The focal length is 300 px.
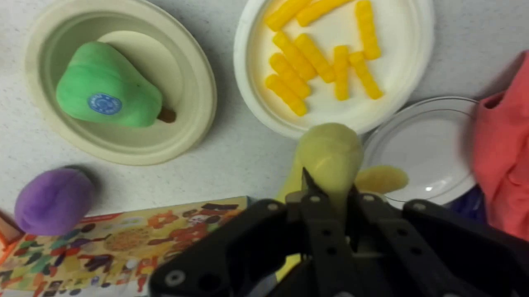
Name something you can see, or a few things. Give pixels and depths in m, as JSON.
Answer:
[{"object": "toy", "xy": [331, 150], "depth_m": 0.145}, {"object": "green plush pear", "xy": [107, 85], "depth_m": 0.241}]

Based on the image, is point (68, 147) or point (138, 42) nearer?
point (138, 42)

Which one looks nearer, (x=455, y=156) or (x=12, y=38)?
(x=12, y=38)

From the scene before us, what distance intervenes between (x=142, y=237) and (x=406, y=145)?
312 millimetres

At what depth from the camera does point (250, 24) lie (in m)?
0.251

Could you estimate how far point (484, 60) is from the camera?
0.295 meters

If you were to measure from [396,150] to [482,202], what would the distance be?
13.7 cm

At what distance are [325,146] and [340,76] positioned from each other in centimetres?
15.8

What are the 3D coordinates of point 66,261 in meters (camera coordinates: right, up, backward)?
(-0.211, -0.118, -0.320)

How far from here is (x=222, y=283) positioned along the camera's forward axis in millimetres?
86

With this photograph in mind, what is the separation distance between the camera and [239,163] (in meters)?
0.351

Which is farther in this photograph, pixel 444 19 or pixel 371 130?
pixel 371 130

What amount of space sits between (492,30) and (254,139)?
0.813 ft

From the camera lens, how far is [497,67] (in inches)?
11.76

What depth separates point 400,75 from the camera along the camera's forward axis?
289 mm

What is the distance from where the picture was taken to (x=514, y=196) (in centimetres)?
31.4

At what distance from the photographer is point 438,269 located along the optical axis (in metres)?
0.079

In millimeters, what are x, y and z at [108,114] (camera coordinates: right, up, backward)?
(-132, 30, -254)
